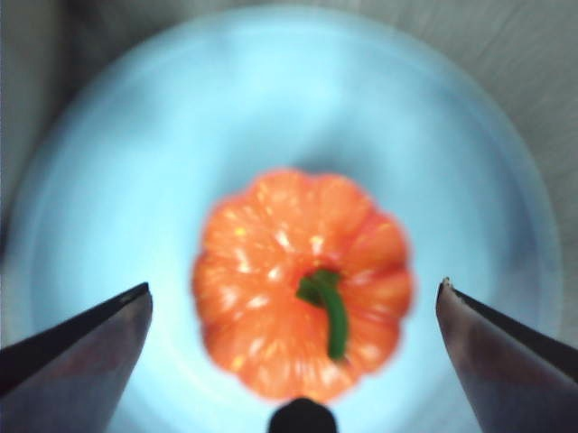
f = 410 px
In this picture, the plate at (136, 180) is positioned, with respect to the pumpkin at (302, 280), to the left.
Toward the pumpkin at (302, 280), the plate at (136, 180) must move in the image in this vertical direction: down.
